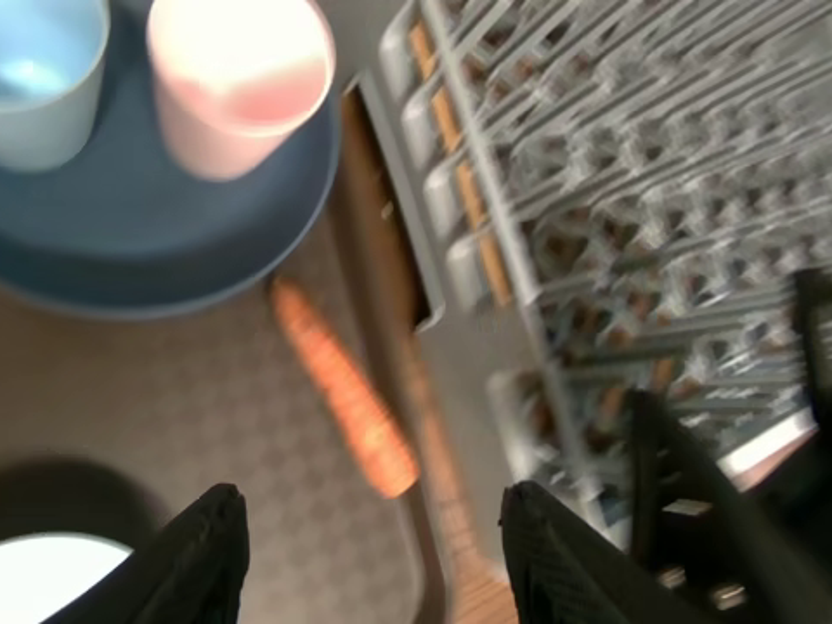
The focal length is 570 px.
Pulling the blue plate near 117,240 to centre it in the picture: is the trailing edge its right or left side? left
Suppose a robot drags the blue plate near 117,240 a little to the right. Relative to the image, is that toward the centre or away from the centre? toward the centre
